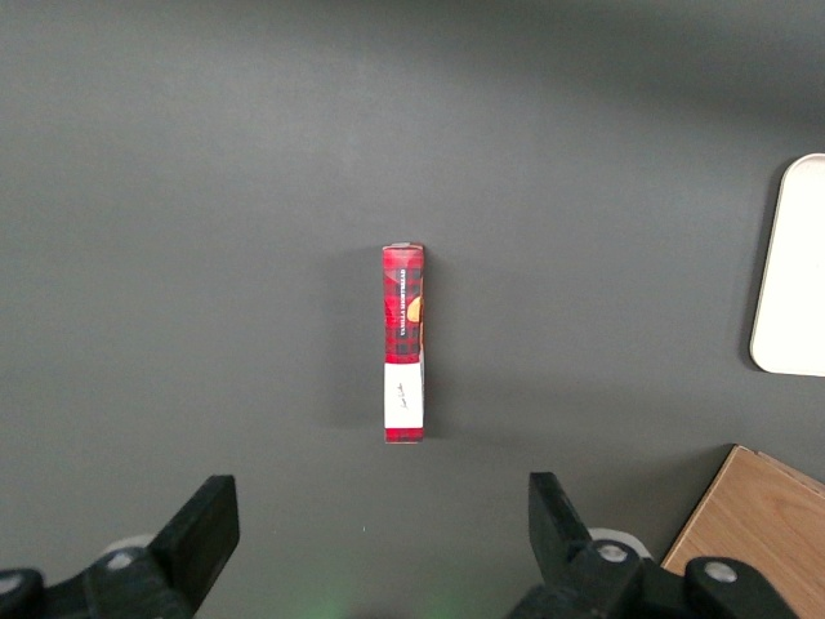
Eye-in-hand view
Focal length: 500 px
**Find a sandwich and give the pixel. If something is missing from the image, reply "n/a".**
n/a

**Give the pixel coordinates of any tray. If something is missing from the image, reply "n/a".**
[792, 265]

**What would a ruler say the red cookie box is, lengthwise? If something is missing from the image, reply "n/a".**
About 21.4 centimeters

